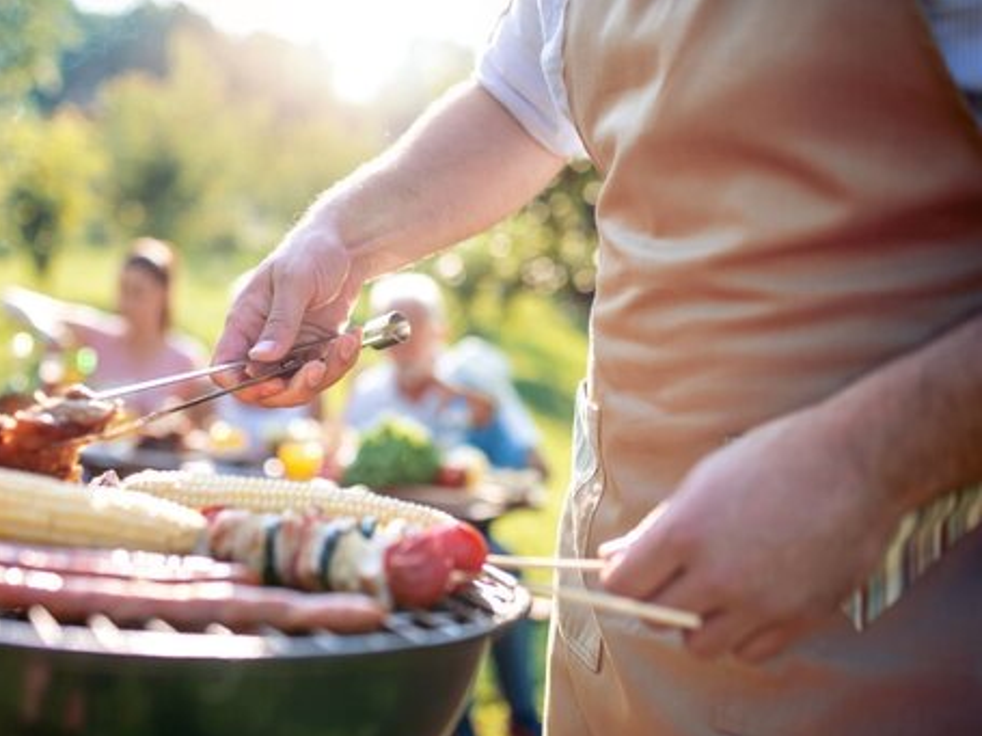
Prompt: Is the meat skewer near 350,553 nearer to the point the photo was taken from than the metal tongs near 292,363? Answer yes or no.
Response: Yes

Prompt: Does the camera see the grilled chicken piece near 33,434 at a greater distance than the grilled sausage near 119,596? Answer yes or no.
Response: Yes

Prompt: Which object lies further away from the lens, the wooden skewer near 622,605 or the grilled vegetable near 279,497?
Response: The grilled vegetable

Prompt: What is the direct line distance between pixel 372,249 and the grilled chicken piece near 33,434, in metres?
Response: 0.274 m

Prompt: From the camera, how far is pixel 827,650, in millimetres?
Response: 1124 mm

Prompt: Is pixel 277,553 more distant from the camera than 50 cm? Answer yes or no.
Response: Yes

